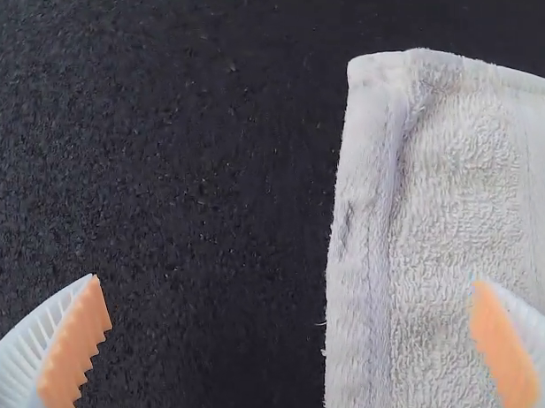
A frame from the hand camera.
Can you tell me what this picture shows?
A white terry cloth lies on a dark, textured surface, with the orange-and-white ribbed fingers of a gripper at the lower left and right.
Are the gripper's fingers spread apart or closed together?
They are spread apart.
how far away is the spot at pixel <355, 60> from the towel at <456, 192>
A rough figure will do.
6 cm.
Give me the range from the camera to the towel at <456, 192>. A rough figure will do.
14 cm.
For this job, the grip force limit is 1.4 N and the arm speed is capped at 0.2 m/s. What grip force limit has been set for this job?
1.4 N
